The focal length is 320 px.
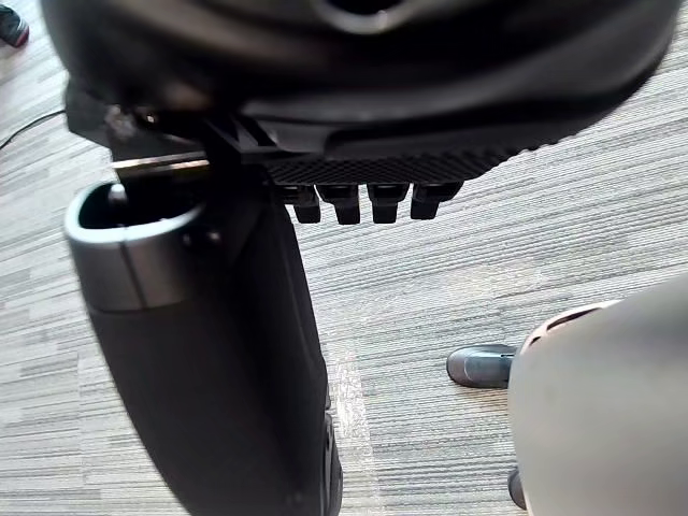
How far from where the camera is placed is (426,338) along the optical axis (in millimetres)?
566

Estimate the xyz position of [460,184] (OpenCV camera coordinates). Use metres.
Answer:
(0.032, -0.023, 0.097)

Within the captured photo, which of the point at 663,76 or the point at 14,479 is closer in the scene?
the point at 663,76

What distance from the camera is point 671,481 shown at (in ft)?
0.35

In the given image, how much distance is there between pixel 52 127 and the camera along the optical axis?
36.65 inches

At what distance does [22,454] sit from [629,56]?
48.84 inches

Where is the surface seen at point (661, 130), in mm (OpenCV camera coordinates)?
(507, -214, 524)

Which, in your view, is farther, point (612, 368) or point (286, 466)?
point (612, 368)

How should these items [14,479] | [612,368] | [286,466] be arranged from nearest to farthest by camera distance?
[286,466], [612,368], [14,479]

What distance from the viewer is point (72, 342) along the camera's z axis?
2.566 ft

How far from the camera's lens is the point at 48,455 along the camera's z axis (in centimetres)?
75.5

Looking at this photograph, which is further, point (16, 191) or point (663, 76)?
point (16, 191)

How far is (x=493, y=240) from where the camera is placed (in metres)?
0.56

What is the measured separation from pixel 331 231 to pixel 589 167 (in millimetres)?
459

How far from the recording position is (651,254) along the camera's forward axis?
0.50m

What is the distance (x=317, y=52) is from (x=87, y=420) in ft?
3.28

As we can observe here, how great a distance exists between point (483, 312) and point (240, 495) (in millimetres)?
547

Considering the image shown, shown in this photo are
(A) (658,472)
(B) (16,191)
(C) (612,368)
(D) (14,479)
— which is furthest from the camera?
(B) (16,191)

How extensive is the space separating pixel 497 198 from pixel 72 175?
1059 mm

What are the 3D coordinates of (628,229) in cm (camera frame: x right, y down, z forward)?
(43.8, -5.0, 51.4)

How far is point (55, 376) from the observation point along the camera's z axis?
78.1 cm

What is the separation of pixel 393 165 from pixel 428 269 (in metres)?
0.53

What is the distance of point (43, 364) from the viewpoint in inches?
31.38
